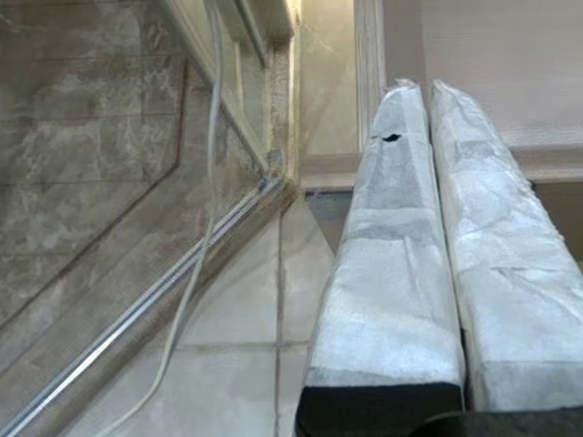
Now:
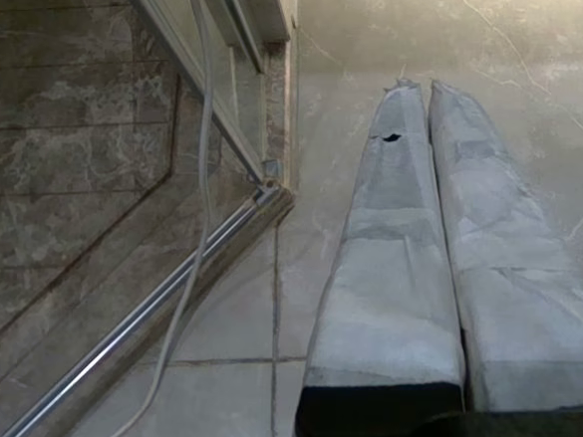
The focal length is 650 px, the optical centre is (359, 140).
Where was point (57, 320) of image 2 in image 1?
[67, 305]
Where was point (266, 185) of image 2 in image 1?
[271, 175]
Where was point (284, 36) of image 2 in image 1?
[289, 31]
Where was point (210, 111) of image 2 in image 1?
[219, 104]
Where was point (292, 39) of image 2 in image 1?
[296, 34]
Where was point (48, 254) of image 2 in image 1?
[59, 242]
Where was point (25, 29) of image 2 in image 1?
[36, 24]
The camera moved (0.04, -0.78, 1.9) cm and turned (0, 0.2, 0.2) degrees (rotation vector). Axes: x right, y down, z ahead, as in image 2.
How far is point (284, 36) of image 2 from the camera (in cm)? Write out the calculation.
Same point in image 1: (289, 31)
Lens distortion: small
With the camera's turn undone = (289, 31) rotated by (0, -0.2, -0.2) degrees = (286, 31)
Shift in y = 31 - 36 = -5 px, too small to triangulate
Depth: about 73.0 cm
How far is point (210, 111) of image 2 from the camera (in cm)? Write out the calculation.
Same point in image 1: (219, 104)
Lens distortion: small
With the camera's turn undone = (219, 104) rotated by (0, -0.2, -0.2) degrees = (216, 104)
Shift in y = 104 - 111 = -7 px, too small to triangulate
Depth: about 45.9 cm
